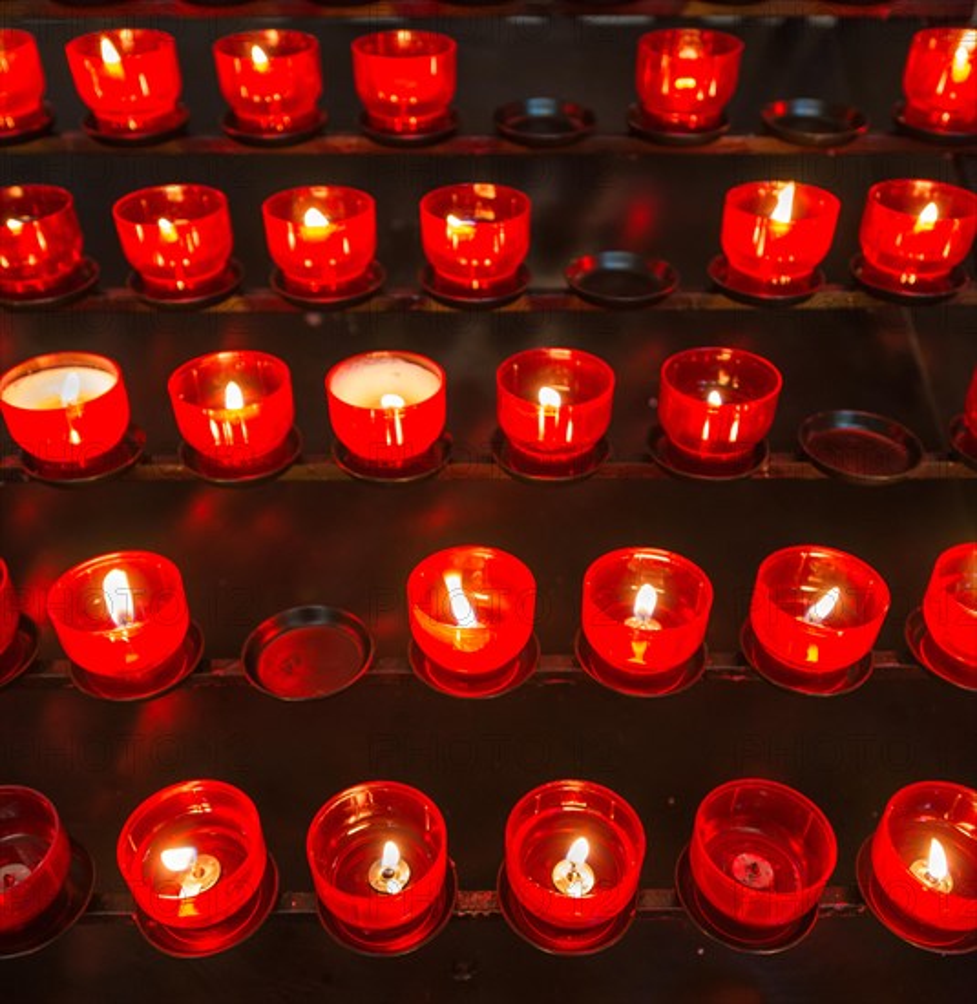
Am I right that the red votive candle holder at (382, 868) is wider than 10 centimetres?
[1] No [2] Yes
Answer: [1]
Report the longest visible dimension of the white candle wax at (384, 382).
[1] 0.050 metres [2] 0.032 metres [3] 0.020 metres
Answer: [1]
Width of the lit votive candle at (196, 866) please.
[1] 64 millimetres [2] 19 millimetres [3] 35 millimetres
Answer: [1]
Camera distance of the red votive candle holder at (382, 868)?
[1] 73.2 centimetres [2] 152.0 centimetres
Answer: [1]
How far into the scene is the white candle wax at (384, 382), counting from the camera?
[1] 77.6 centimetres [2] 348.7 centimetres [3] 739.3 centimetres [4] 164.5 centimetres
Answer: [1]
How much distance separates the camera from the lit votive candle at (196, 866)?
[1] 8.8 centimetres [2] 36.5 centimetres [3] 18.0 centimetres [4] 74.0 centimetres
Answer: [4]
